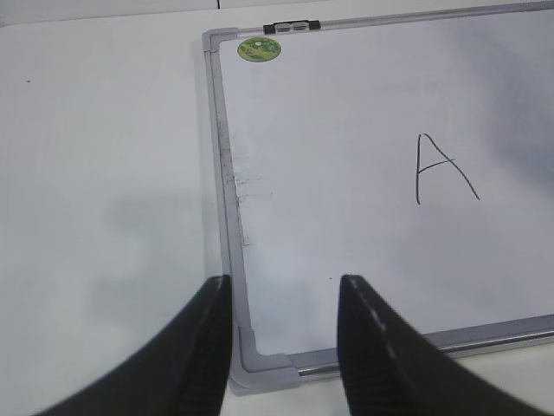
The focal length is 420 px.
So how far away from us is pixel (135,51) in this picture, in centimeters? Roughly 56.0 cm.
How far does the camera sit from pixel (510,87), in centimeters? It's 49.5 cm away.
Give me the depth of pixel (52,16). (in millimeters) It's about 615 mm away.
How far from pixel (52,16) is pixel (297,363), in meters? Estimated: 0.592 m.
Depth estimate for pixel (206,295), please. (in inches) It's roughly 4.0 in from the lens.
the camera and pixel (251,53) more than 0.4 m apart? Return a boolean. true
